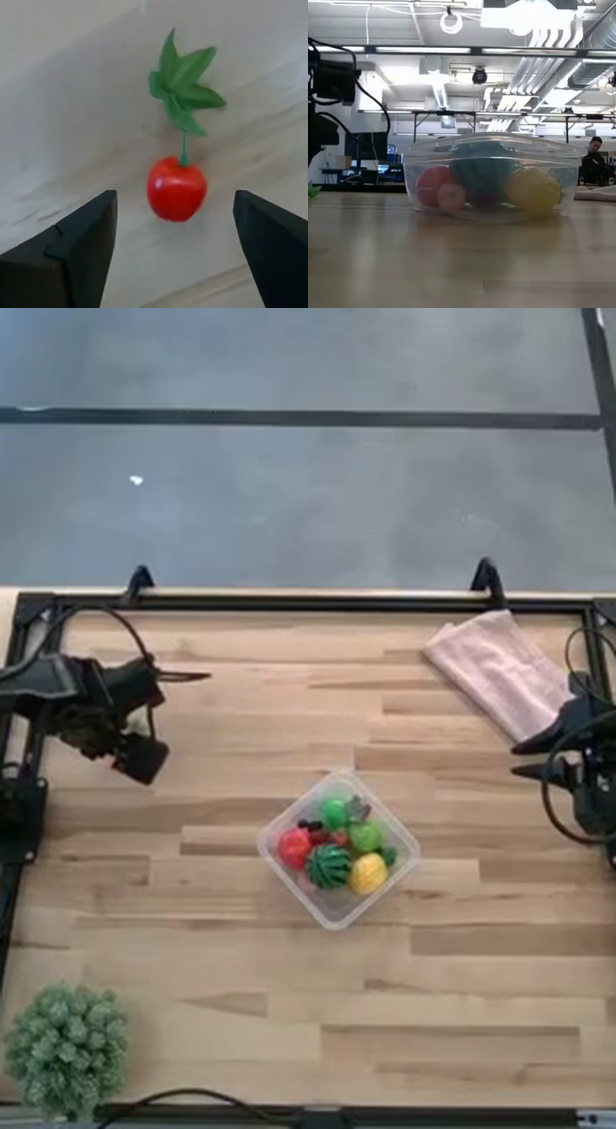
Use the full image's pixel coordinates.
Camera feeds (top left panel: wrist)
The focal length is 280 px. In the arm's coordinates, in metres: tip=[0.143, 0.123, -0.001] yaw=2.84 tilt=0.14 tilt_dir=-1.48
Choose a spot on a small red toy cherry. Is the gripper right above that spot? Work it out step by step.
Small red toy cherry: at (176, 189)
Going straight down, the gripper lands at: (181, 204)
Error right in the image ≈ -0.002 m
Error up in the image ≈ 0.006 m
Image right, in the arm's axes = (cos(yaw), sin(yaw)) = (cos(2.84), sin(2.84)) = (-0.955, 0.297)
Image up, in the arm's axes = (-sin(yaw), cos(yaw)) = (-0.297, -0.955)
Move = error right × image right + error up × image up = -0.002 × (-0.955, 0.297) + 0.006 × (-0.297, -0.955) = (0.000, -0.006) m
Goal = tip + move = (0.143, 0.123) + (0.000, -0.006) = (0.143, 0.117) m
Distance to move = √(0.000² + (-0.006)²) = 0.006 m
Lined up (within 0.02 m)? 0.006 < 0.02, so yes
